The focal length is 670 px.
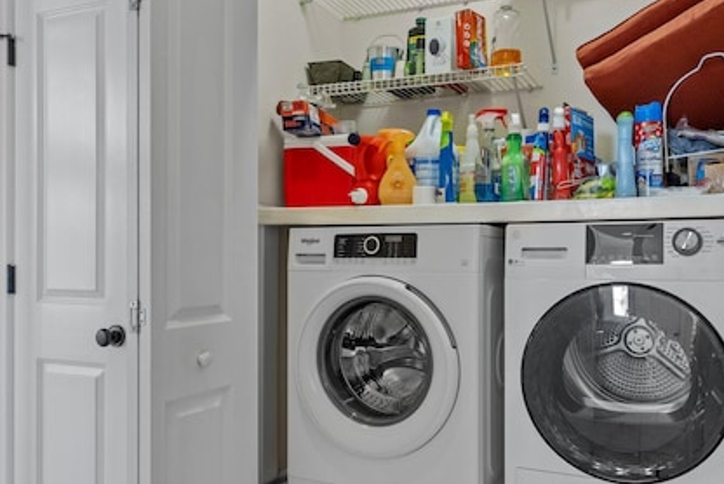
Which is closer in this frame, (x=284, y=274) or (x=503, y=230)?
(x=503, y=230)

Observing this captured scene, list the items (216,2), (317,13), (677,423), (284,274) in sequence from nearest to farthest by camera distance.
1. (677,423)
2. (216,2)
3. (284,274)
4. (317,13)

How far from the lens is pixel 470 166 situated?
86.2 inches

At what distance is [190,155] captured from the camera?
176cm

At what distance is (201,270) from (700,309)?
1.27m

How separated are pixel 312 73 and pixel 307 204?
604 millimetres

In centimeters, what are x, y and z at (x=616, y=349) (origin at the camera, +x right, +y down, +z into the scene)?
(67, 28, 168)

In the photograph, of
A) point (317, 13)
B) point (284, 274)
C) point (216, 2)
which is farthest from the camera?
point (317, 13)

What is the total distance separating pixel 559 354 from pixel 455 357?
0.93ft

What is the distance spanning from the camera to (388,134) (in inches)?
87.6

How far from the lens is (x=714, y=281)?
1.53 m

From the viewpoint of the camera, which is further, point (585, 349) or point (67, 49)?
point (67, 49)

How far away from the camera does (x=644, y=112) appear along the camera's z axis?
185cm

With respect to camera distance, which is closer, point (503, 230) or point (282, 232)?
point (503, 230)

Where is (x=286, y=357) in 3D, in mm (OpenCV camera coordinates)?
(-258, 402, 2342)

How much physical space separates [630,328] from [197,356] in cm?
112

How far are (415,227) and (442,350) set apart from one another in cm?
36

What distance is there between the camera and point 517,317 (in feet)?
5.81

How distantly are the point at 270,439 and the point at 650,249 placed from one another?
55.3 inches

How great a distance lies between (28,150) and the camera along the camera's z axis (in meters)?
2.11

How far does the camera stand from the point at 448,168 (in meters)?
2.16

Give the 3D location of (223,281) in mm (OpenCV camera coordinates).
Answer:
(-377, 109, 1887)

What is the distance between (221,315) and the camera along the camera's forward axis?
188 cm
